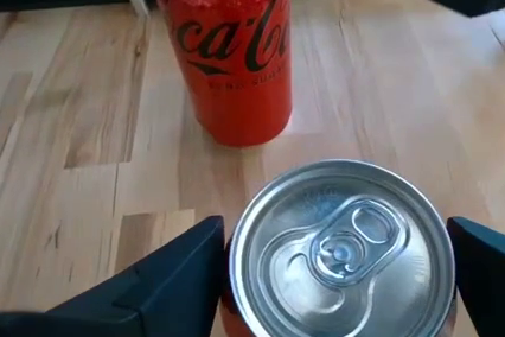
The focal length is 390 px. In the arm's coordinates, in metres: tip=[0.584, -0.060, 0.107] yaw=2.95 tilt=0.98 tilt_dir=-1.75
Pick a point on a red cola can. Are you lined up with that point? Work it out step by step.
Red cola can: at (336, 273)
Where the gripper would land if lowered straight down: (345, 232)
Offset right in the picture: about -0.003 m
Offset up in the picture: about -0.015 m
Picture right, in the arm's axes = (cos(yaw), sin(yaw)) = (cos(2.95), sin(2.95)) = (-0.982, 0.190)
Picture up, in the arm's axes = (-sin(yaw), cos(yaw)) = (-0.190, -0.982)
Move = offset right * picture right + offset up * picture up = -0.003 * (-0.982, 0.190) + (-0.015) * (-0.190, -0.982) = (0.006, 0.014) m
Target = tip + move = (0.584, -0.060) + (0.006, 0.014) = (0.590, -0.046) m
Length of the move = sqrt(0.006^2 + 0.014^2) = 0.015 m
Lined up (within 0.02 m)? 0.015 < 0.02, so yes
